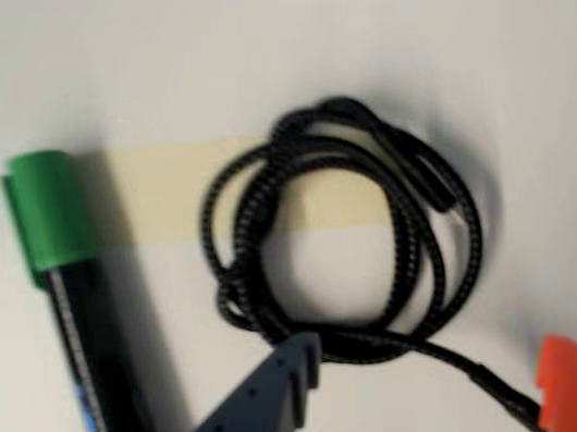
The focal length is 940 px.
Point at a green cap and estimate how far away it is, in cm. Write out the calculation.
Location: (48, 213)
Opposite edges: (31, 152), (67, 264)
Size in the image = √((67 - 31)² + (264 - 152)²) = 118 px
Real size ≈ 3.2 cm
Depth = focal length · real size / size in the image = 940 · 3.2 / 118 = 25.5 cm
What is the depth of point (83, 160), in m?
0.271
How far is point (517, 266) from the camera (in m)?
0.258
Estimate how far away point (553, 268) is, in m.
0.257
